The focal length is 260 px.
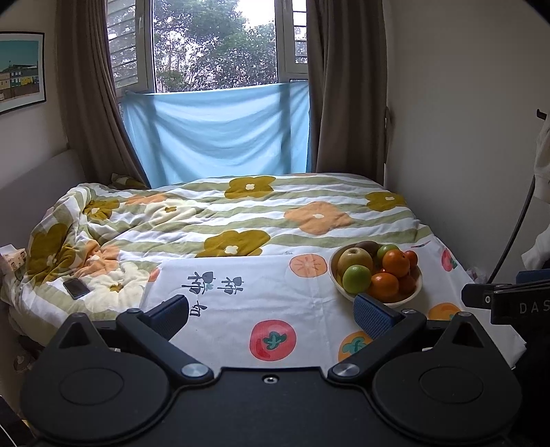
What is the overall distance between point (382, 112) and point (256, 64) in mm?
876

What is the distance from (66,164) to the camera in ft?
4.000

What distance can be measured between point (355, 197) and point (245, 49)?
3.923 feet

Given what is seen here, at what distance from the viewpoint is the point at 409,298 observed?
406 mm

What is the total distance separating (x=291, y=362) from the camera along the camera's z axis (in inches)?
14.17

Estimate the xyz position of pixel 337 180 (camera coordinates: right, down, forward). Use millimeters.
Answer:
(382, -336, 1415)

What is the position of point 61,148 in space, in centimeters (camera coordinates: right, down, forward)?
(-142.9, -61.6, 122.8)

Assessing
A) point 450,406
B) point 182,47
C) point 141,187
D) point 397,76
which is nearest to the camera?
point 450,406

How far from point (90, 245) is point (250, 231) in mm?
722

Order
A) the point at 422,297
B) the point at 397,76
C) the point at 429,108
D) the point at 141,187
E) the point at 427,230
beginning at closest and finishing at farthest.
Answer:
the point at 422,297
the point at 427,230
the point at 429,108
the point at 397,76
the point at 141,187

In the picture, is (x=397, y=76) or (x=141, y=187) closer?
(x=397, y=76)

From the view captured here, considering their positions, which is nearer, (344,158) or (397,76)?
(397,76)

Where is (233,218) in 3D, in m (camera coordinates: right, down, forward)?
(-0.165, -0.087, 1.130)

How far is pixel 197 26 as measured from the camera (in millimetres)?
1212

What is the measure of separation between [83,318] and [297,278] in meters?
0.463

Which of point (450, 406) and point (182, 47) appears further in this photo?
point (182, 47)

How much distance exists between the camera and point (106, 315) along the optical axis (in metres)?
0.647

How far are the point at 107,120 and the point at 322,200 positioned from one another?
1492mm

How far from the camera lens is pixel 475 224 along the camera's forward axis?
827 millimetres

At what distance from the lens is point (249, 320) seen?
435 mm

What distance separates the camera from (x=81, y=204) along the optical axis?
968mm

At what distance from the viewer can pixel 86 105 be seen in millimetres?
1232

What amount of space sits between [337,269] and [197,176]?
1499mm
